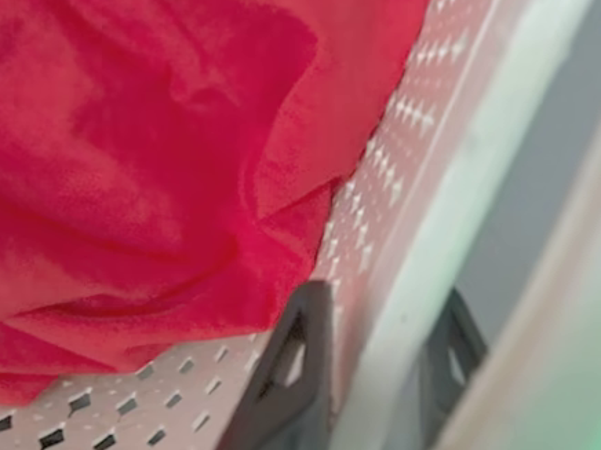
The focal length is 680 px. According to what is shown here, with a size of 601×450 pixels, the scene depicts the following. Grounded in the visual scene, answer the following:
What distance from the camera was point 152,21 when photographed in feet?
0.55

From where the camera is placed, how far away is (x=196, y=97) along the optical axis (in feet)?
0.58

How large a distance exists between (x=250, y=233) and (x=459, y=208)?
0.339 ft

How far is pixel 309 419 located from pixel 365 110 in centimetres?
11.0

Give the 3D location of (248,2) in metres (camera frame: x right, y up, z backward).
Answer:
(-0.011, 0.050, -0.156)

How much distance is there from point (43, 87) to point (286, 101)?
56mm

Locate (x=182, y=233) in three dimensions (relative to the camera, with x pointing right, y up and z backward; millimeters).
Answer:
(-30, -2, -180)

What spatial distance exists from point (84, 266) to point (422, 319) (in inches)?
4.04

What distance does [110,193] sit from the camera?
172 millimetres

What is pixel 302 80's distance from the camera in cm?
16.2

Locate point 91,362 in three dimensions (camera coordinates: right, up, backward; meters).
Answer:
(-0.053, -0.035, -0.175)

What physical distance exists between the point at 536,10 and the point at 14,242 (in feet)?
0.40

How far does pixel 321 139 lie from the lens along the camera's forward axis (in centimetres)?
17.2

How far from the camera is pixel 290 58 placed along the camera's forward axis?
165 millimetres

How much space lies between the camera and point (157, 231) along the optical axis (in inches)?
6.99

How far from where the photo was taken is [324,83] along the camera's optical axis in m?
0.16

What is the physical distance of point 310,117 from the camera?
0.17 metres

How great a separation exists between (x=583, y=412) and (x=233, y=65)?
0.446 feet
